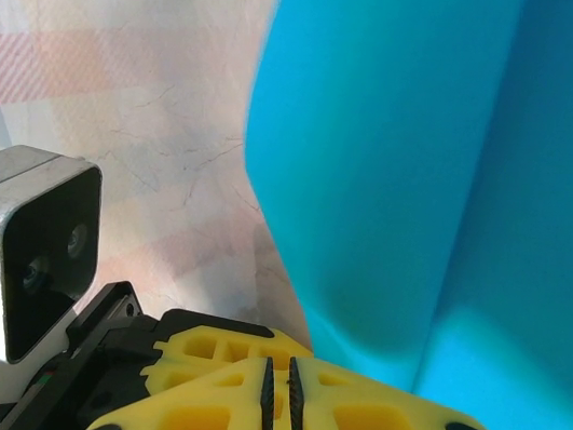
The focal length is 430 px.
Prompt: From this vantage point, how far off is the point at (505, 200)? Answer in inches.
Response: The depth is 3.2 in.

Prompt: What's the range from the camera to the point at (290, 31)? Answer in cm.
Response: I'd estimate 11.0 cm.

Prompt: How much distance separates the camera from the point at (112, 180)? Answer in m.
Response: 0.261 m.

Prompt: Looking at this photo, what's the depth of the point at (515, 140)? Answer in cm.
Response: The depth is 7.7 cm.

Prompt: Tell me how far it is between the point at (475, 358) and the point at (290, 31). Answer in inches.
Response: Approximately 3.6 in.

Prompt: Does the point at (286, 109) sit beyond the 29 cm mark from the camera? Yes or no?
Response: no

